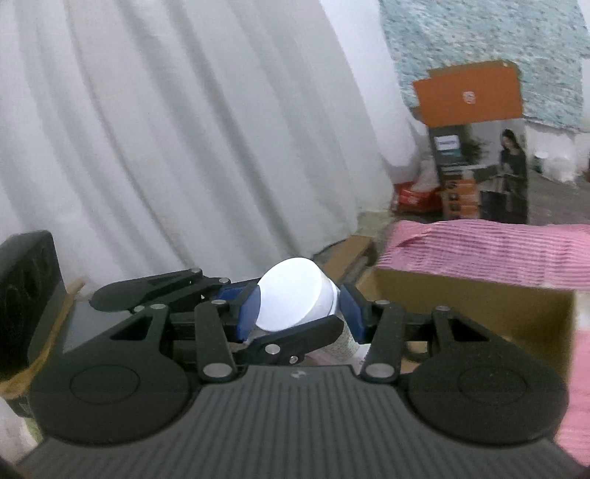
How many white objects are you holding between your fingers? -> One
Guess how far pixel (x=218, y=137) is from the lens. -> The distance from the camera to pixel (x=218, y=137) comes out to 114 cm.
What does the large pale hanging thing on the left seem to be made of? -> Fabric
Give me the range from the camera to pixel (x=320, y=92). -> From the lens, pixel (x=320, y=92) is about 142 cm away.
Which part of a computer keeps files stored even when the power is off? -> The storage drive
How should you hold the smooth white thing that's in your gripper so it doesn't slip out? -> Grip it gently but firmly
